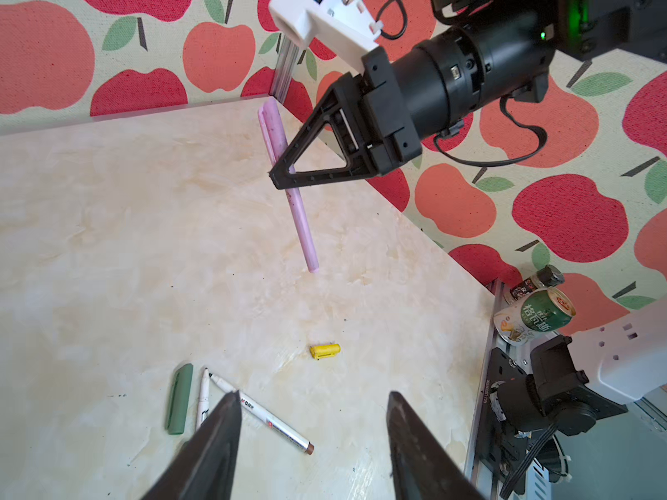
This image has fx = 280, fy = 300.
Relative to the camera, the dark green cap at (179, 398) sits at a depth of 26 cm.
The distance from the lilac cap at (274, 129) to the spot at pixel (415, 103) is 11 cm.
The photo places the spot at pixel (249, 398) at a depth of 30 cm.
